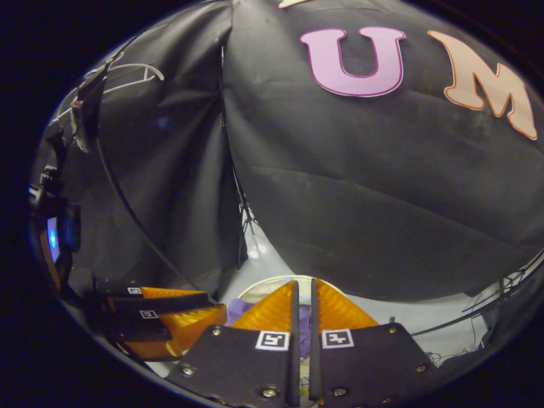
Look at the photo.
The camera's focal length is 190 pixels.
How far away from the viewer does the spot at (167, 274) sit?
72.1cm.

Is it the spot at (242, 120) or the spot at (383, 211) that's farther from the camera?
The spot at (242, 120).

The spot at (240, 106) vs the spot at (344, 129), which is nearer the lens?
The spot at (344, 129).

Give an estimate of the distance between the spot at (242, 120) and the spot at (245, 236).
74.9cm.

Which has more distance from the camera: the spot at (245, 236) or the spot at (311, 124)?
The spot at (245, 236).

